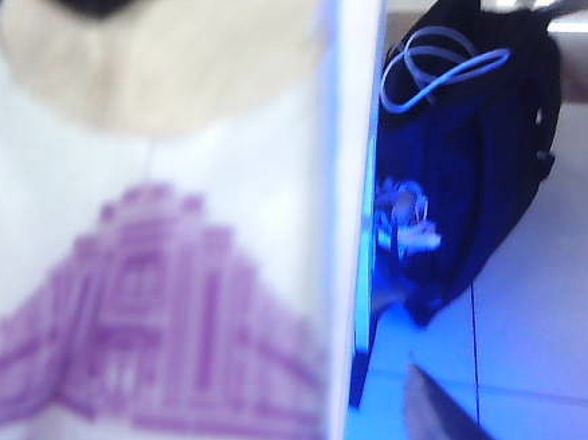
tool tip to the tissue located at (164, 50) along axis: 0.5 centimetres
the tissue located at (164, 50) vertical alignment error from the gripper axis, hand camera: 5.3 centimetres up
